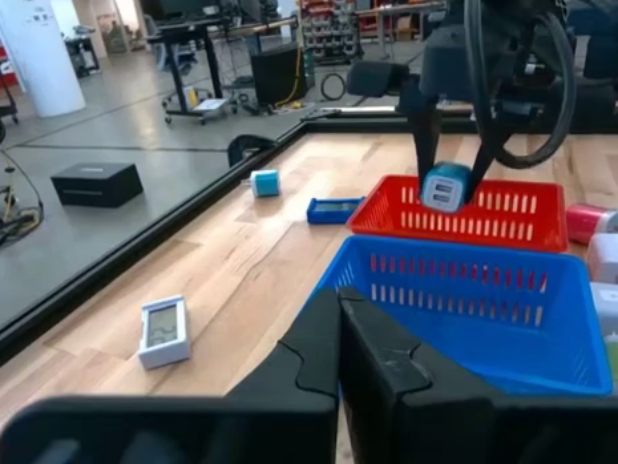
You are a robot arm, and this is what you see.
The blue perforated plastic tray at x=493, y=302 appears at a camera distance of 29.8 centimetres.
The blue perforated plastic tray at x=493, y=302 is positioned to the gripper's right.
